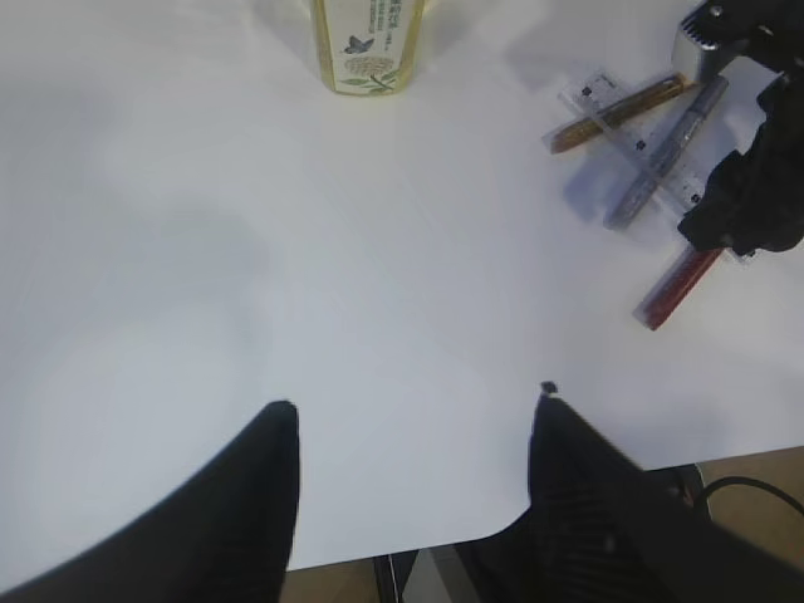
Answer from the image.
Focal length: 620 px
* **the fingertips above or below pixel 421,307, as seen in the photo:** Below.
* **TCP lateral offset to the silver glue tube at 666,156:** 0.172 m right.
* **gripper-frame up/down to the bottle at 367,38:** 0.075 m up.
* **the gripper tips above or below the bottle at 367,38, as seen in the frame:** Below.
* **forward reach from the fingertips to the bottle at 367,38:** 0.251 m.
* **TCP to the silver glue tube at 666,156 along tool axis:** 0.319 m.
